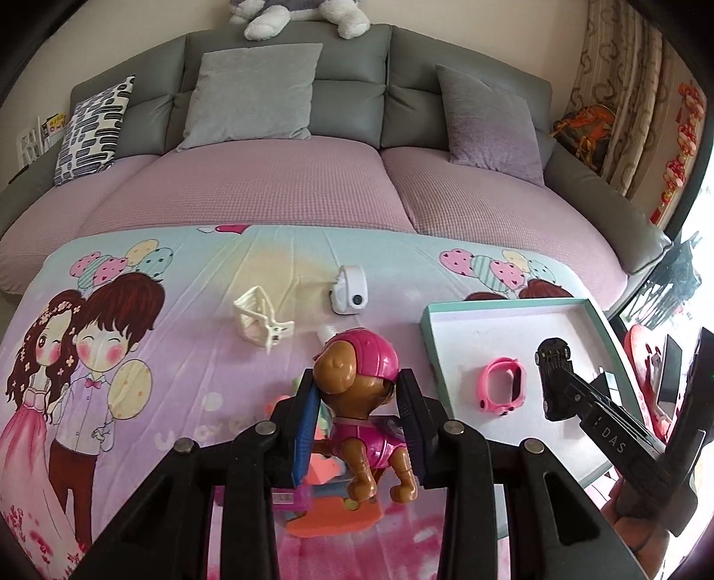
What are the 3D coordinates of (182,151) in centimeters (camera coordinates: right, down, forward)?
(-49.4, -44.4, 57.4)

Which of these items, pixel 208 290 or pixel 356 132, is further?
pixel 356 132

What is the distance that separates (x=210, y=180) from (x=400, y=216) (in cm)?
39.5

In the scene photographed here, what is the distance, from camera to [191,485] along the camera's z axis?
0.166 feet

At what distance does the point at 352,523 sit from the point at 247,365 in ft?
0.535

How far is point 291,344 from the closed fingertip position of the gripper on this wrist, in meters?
0.141

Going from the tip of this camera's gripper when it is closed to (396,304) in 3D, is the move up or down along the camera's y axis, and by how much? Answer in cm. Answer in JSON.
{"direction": "up", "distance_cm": 3.8}

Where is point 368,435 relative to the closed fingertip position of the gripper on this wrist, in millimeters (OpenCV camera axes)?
(5, 19, -25)

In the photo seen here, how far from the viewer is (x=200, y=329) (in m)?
0.248

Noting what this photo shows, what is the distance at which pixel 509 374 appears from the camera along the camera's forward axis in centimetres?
25.5

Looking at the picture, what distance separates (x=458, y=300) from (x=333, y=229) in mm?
206

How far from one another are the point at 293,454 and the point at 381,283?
0.879 feet

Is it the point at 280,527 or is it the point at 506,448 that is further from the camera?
the point at 280,527

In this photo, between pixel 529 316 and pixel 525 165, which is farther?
pixel 525 165

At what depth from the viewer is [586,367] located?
0.867ft

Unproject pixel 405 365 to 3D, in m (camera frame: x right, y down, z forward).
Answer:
(0.048, 0.056, 0.256)

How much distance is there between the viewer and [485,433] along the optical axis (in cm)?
21.4

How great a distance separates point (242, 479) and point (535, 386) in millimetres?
301

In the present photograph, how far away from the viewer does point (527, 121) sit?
26.67 inches

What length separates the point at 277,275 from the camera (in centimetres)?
30.9

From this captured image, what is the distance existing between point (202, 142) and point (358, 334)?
79.9 centimetres

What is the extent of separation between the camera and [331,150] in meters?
0.639

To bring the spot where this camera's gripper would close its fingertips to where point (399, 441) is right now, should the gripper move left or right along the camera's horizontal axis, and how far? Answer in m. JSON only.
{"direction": "right", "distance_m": 0.019}

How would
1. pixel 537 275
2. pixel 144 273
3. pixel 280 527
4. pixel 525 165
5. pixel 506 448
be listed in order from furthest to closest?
pixel 525 165
pixel 537 275
pixel 144 273
pixel 280 527
pixel 506 448

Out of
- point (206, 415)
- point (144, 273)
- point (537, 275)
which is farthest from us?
point (537, 275)

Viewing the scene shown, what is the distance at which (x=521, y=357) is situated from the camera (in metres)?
0.269

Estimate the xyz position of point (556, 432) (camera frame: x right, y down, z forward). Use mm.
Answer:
(215, 134, 212)
